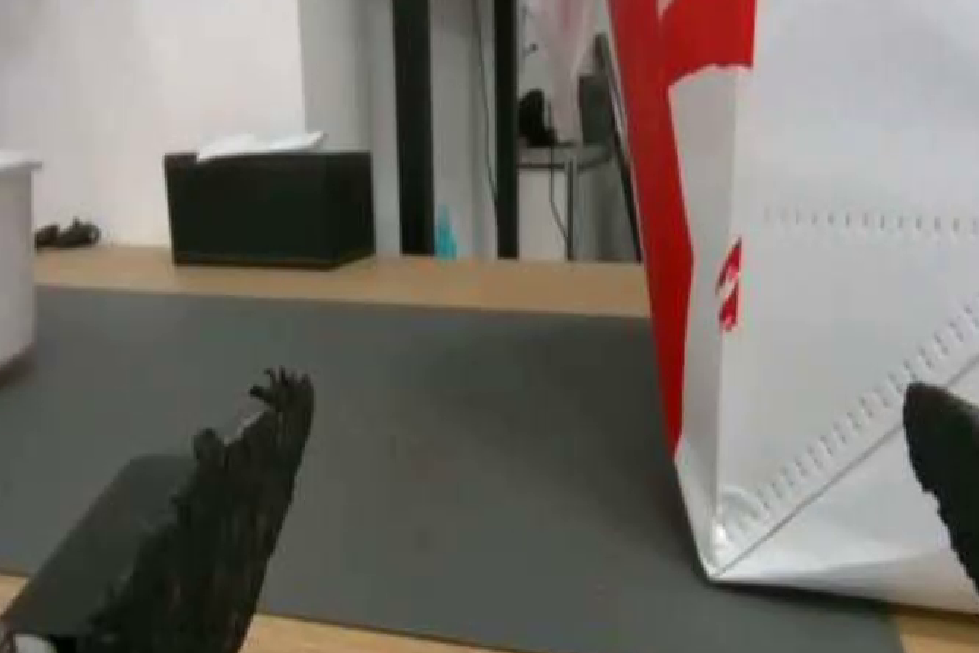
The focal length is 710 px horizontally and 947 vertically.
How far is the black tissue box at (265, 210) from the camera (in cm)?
79.1
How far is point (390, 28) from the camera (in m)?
1.090
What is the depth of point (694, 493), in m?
0.276
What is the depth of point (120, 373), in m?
0.467
